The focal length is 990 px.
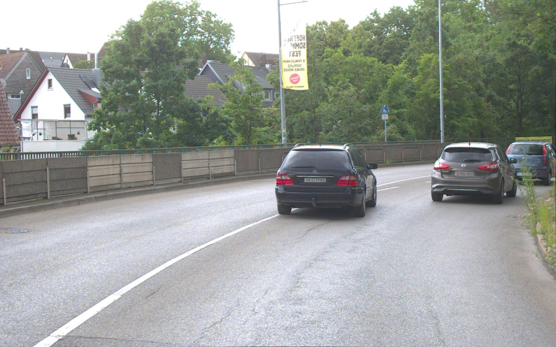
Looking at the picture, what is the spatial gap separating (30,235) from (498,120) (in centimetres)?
5938

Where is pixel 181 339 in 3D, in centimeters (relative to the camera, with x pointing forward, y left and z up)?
(807, 77, -137)

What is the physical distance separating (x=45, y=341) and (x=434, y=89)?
60.3 meters

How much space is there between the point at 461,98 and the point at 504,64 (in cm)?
956

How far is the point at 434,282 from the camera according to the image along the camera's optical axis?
11.6 m

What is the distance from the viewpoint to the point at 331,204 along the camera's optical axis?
750 inches

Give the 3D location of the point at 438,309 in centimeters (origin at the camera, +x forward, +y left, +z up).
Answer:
(972, -159, -136)

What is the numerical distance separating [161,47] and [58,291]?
35.2 m

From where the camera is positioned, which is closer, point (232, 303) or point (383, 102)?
point (232, 303)

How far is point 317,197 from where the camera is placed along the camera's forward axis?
19148 millimetres

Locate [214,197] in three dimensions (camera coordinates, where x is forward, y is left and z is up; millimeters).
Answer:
(25581, 1594, -719)

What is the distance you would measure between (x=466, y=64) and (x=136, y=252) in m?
58.9

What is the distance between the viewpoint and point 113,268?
1221 centimetres

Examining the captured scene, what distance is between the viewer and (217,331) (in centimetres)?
845

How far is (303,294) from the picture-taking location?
34.8ft

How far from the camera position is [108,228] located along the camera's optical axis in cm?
1720

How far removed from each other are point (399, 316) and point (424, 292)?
156 centimetres

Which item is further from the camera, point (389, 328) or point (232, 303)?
point (232, 303)

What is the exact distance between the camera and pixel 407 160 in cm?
4890

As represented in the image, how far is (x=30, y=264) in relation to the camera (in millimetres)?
12453

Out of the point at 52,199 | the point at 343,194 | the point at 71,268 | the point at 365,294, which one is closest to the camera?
the point at 365,294

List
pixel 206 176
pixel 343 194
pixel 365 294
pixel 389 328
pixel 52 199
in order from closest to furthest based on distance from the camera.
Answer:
pixel 389 328 → pixel 365 294 → pixel 343 194 → pixel 52 199 → pixel 206 176

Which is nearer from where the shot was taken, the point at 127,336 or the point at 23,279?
the point at 127,336
